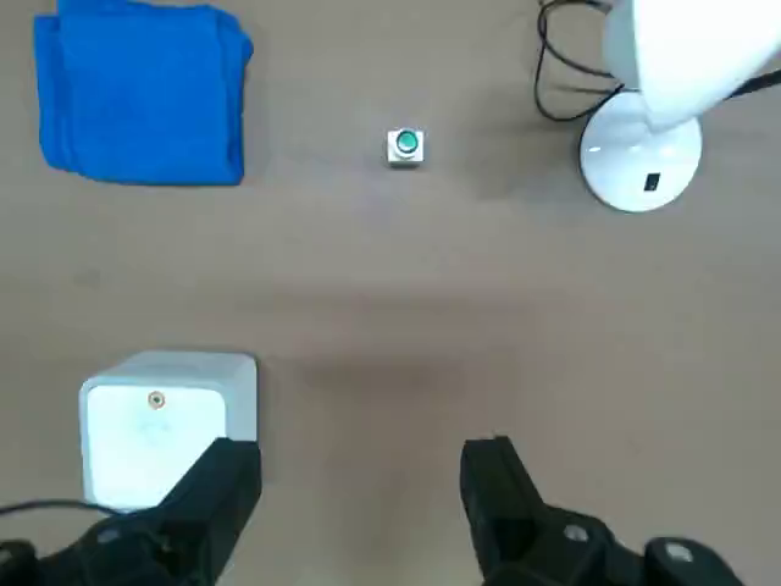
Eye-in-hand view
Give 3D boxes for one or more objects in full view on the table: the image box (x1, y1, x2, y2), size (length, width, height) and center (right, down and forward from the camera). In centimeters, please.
- white plastic box: [386, 128, 425, 167]; [3.8, 3.3, 7.5]; [1.4, -15.2, 50.5] cm

